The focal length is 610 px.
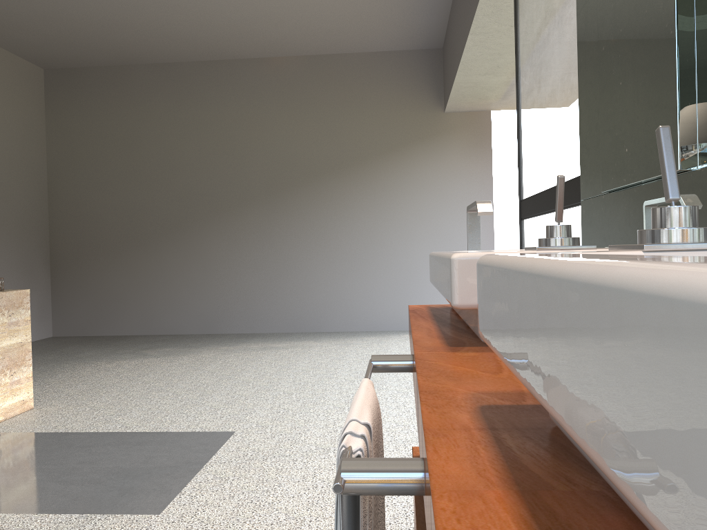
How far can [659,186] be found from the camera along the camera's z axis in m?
1.14

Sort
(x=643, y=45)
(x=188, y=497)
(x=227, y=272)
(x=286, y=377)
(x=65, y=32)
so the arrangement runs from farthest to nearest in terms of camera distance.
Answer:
1. (x=227, y=272)
2. (x=65, y=32)
3. (x=286, y=377)
4. (x=188, y=497)
5. (x=643, y=45)

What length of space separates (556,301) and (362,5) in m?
5.49

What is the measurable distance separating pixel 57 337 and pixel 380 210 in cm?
383

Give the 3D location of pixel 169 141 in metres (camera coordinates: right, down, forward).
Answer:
(-2.03, -1.30, 6.75)

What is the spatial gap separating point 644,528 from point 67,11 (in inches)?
238

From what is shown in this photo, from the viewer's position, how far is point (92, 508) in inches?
83.4

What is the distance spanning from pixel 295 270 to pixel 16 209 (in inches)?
116

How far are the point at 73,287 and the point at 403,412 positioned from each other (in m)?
4.98

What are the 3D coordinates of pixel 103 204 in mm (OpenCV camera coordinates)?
(-2787, -605, 6819)

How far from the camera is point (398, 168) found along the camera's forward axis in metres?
6.56

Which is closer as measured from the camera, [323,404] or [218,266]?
[323,404]

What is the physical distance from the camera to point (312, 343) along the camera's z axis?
5.84 meters

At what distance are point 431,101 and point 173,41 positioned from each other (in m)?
2.70

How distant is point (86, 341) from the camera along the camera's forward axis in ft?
20.9

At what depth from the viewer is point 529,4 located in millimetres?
6402

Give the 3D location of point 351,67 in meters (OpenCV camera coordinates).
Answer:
(-0.02, -2.05, 6.58)

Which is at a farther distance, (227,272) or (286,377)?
(227,272)

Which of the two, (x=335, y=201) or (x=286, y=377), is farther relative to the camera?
(x=335, y=201)

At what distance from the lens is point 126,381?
4281 millimetres

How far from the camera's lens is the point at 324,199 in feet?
21.7

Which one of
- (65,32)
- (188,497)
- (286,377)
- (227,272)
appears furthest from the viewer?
(227,272)

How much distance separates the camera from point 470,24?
4037mm
